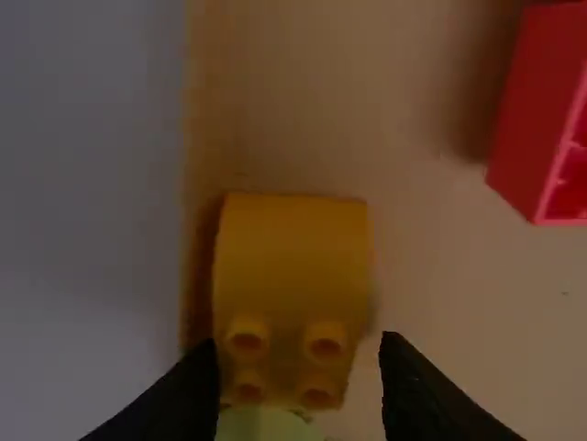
Should the operator aim the camera further right or left to frame the red block near x=540, y=118 in the middle? -> right
Ranked by vertical place in the image, with rank 1 nearest the top edge, which of the red block near x=540, y=118 or the curved yellow block near x=292, y=248 has the lower-numbered rank? -> the red block
Counting sideways only, which of the red block near x=540, y=118 or the curved yellow block near x=292, y=248 sits farther from the right side of the frame? -> the curved yellow block
Picture a shutter sliding up over the image from the bottom. Which gets covered first: the curved yellow block near x=292, y=248 or the red block near x=540, y=118? -> the curved yellow block
